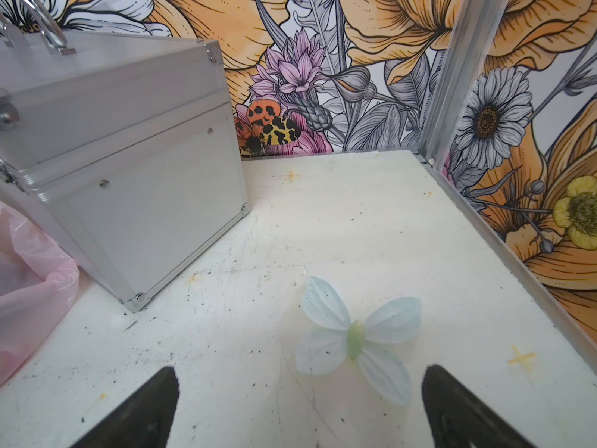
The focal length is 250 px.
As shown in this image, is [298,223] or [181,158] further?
[298,223]

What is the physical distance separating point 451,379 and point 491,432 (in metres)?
0.020

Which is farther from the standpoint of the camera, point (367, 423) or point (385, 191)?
point (385, 191)

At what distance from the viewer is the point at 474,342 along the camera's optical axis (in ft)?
0.641

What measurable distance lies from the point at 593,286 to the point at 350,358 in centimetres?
25.7

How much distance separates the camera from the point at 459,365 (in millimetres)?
183

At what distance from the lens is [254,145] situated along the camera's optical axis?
443mm

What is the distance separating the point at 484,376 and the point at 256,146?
1.344 feet

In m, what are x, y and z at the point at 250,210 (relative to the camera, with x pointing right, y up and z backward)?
(-0.061, 0.014, -0.320)

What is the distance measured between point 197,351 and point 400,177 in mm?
327

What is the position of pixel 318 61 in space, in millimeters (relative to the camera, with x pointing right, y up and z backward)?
(29, 219, -375)

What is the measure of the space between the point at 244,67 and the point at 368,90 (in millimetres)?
191

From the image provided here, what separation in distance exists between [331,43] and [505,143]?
0.871 feet

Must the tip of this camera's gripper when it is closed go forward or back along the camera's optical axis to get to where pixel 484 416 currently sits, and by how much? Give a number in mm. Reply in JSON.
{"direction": "back", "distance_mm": 27}

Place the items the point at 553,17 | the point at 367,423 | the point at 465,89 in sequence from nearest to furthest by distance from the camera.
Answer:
the point at 367,423
the point at 553,17
the point at 465,89

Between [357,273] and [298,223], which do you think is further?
[298,223]

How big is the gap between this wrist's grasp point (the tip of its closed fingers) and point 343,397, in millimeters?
102

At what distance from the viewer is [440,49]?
1.258 feet

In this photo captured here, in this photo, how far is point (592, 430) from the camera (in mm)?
153

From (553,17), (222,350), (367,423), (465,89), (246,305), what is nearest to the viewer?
(367,423)

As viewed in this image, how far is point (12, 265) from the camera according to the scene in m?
0.213

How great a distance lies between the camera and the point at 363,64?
384mm

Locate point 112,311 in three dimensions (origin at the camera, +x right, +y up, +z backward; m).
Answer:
(-0.165, -0.073, -0.220)

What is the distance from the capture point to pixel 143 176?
187mm

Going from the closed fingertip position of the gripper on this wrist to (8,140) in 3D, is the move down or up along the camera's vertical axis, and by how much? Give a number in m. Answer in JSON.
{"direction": "up", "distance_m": 0.095}

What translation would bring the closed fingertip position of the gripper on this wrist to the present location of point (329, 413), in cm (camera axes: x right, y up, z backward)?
(2.1, -6.4, -7.1)

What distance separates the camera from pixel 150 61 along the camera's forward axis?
17.0 centimetres
